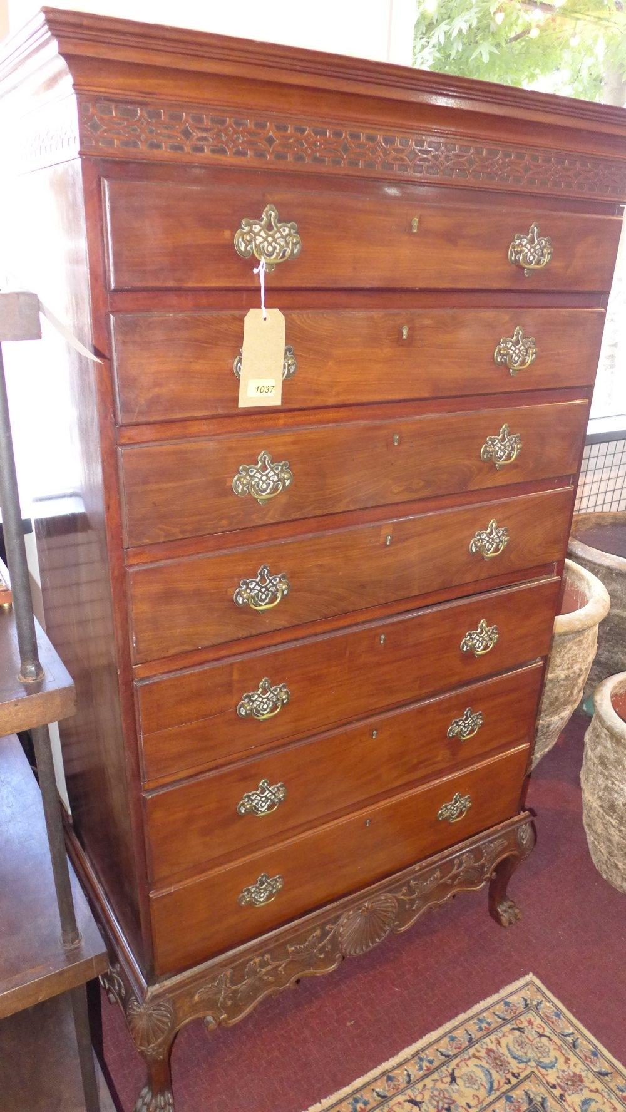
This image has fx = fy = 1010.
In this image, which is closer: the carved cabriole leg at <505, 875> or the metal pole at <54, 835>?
the metal pole
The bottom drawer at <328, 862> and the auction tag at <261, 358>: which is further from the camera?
the bottom drawer
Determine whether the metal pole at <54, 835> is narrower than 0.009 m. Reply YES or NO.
NO
